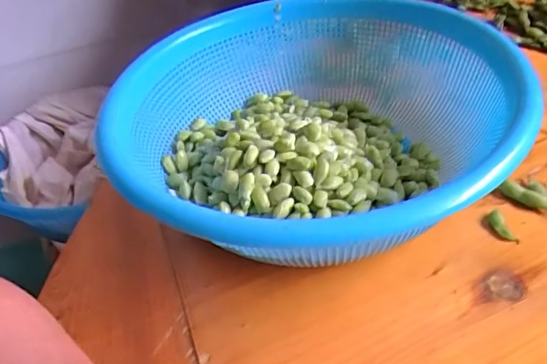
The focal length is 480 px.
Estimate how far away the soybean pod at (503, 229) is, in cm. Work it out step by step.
Endpoints: (494, 209), (515, 242)
True size ≈ 2.7 cm
Apparent size = √((515 − 494)² + (242 − 209)²) = 39 px
Distance from the camera = focal length × true size / apparent size = 480 × 2.7 / 39 = 33.2 cm
